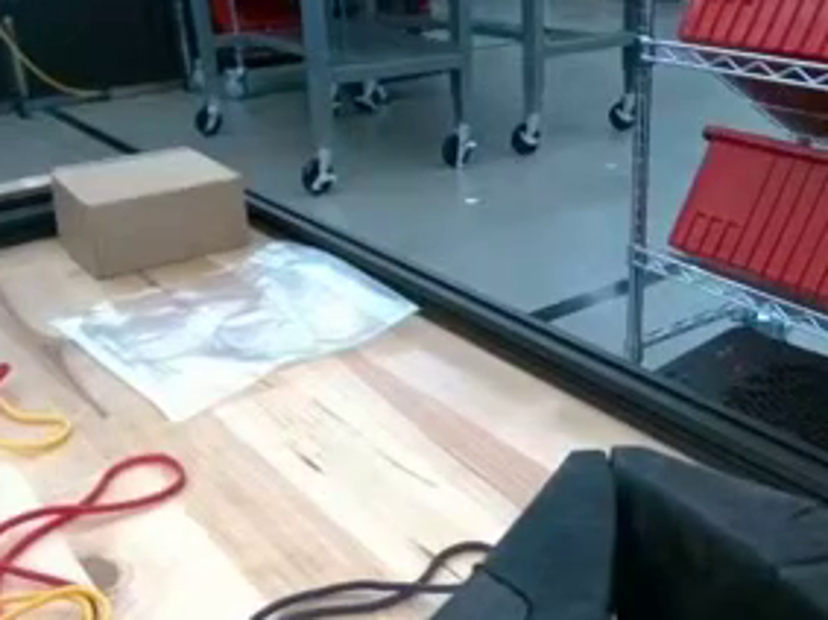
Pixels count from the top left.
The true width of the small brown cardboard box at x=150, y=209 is 12cm.
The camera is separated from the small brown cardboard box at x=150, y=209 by 63cm.
